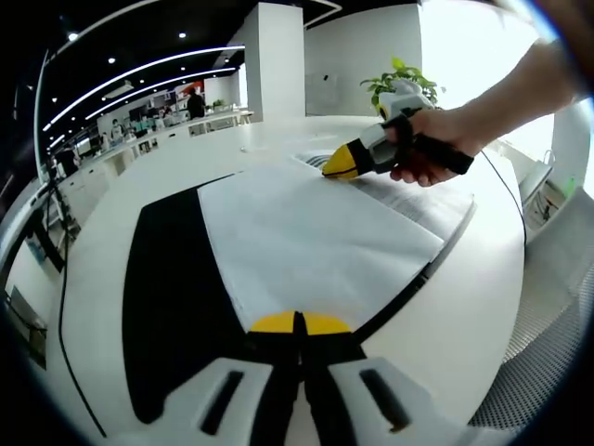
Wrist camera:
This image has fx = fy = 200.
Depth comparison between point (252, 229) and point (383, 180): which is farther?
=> point (383, 180)
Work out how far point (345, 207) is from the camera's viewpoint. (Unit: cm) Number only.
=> 21.4
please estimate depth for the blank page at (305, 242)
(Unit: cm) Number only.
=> 17.7
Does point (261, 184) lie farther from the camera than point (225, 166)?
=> nope
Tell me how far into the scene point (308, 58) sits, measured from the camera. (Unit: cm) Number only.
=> 277.2
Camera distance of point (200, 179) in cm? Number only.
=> 32.4
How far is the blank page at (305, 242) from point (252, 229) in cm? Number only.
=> 5.8
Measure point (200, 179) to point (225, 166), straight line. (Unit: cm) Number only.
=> 6.5
